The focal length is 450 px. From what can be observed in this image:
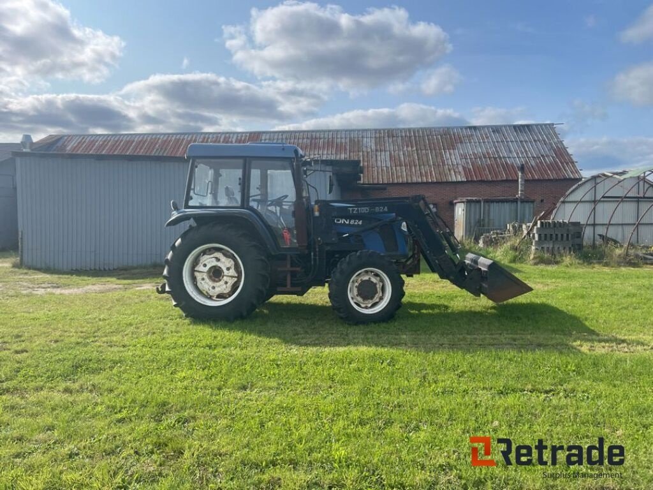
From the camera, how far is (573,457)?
9.05 ft

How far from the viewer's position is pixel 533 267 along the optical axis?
1173 centimetres

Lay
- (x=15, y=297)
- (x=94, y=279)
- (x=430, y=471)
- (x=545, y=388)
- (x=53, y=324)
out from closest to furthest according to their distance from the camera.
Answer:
(x=430, y=471), (x=545, y=388), (x=53, y=324), (x=15, y=297), (x=94, y=279)

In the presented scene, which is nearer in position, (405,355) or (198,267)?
(405,355)

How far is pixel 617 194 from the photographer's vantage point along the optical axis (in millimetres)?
15328

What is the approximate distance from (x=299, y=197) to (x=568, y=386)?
149 inches

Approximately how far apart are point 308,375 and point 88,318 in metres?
3.75

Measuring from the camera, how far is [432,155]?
23.9m

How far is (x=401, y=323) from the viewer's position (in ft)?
19.2

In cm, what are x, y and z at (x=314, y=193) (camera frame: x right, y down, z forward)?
(-19, -82, 720)

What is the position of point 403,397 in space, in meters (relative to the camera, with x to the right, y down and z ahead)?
(0.60, 1.18, 3.52)

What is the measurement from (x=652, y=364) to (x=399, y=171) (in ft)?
63.6

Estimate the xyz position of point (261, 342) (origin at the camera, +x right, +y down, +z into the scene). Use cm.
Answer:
(-72, 109, 504)

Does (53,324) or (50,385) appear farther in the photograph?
(53,324)

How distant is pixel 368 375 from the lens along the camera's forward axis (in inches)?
156

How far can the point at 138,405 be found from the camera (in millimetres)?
3451

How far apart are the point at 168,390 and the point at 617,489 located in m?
3.14

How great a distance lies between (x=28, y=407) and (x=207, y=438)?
1566 millimetres

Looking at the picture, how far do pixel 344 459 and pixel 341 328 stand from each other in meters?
3.03

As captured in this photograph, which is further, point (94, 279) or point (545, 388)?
point (94, 279)

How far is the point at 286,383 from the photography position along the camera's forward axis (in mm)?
3875

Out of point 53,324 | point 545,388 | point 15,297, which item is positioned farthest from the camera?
point 15,297

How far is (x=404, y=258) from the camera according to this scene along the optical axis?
21.8ft
